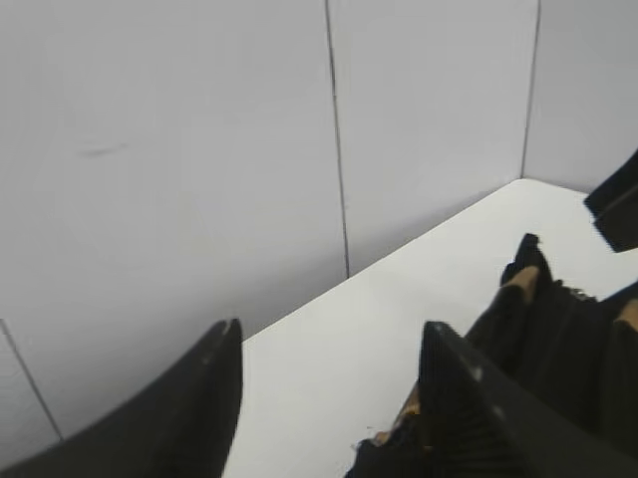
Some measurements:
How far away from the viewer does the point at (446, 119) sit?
0.685 m
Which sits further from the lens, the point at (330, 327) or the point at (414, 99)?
the point at (414, 99)
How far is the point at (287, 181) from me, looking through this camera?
0.558 m
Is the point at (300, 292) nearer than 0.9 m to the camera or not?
yes
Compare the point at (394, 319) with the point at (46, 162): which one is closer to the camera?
the point at (46, 162)
